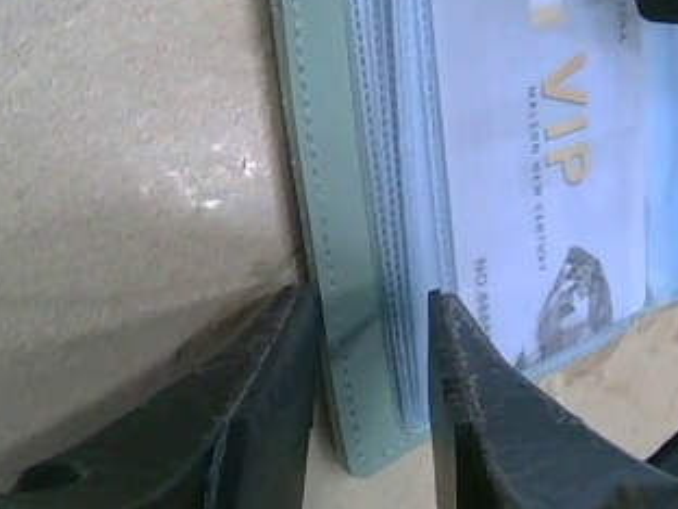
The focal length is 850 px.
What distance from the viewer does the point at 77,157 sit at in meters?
0.126

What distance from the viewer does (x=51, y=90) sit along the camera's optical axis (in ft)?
0.398

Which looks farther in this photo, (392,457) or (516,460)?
(392,457)

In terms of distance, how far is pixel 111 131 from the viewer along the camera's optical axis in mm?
127

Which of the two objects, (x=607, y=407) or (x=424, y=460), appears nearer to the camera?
(x=424, y=460)

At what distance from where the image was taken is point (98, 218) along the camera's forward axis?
0.130 metres

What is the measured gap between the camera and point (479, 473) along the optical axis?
7.6 cm

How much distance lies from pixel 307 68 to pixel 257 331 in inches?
1.72

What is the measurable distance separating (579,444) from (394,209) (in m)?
0.074

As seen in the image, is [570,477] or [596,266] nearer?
[570,477]

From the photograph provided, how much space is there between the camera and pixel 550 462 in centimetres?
7.8

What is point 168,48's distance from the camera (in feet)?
0.424

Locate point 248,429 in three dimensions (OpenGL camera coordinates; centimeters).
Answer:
(-0.9, -1.8, -9.1)

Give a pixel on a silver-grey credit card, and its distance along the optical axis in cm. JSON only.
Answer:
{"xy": [542, 151], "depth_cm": 16.2}

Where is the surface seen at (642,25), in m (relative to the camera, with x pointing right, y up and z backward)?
(0.063, 0.048, -0.168)

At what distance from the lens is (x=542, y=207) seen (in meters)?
0.166

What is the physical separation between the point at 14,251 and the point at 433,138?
0.070 metres
